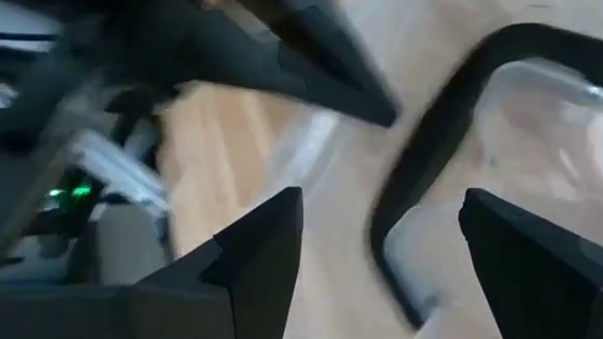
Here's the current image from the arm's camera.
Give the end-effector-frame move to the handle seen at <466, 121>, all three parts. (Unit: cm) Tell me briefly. Roughly 2.8 cm right, 1.3 cm up and 3.0 cm forward.
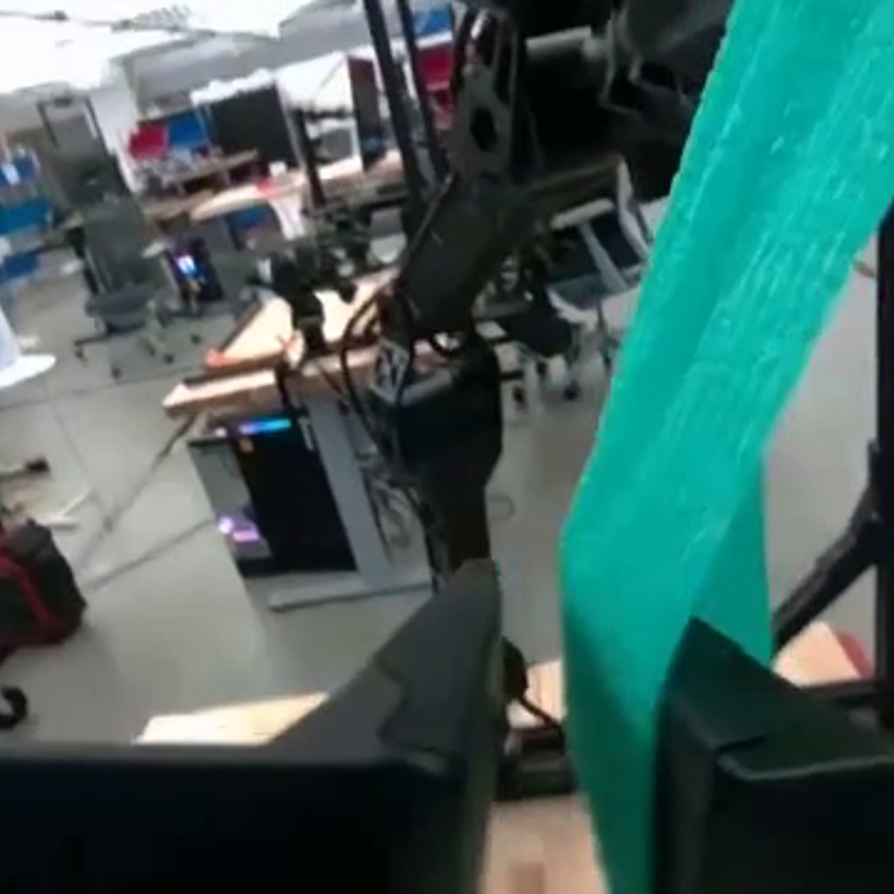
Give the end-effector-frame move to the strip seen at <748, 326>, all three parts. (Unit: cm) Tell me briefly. Roughly 2.1 cm right, 3.9 cm up and 1.3 cm back.
